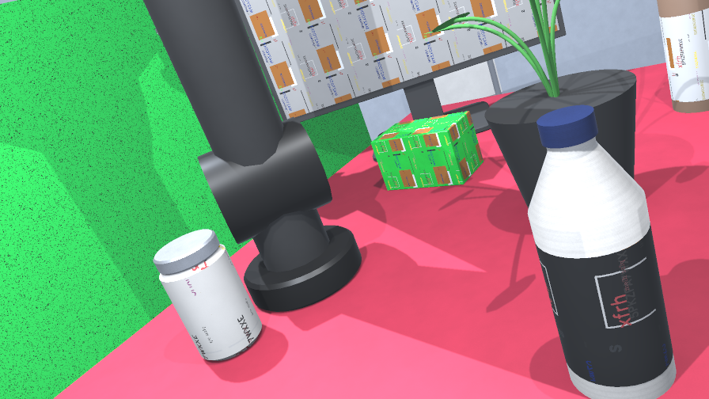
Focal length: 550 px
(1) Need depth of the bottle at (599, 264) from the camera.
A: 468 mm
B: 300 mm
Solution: B
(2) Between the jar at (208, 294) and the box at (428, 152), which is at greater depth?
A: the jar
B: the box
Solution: B
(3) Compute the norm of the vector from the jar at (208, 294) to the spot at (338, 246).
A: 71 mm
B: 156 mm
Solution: B
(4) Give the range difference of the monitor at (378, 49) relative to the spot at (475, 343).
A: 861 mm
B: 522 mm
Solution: B
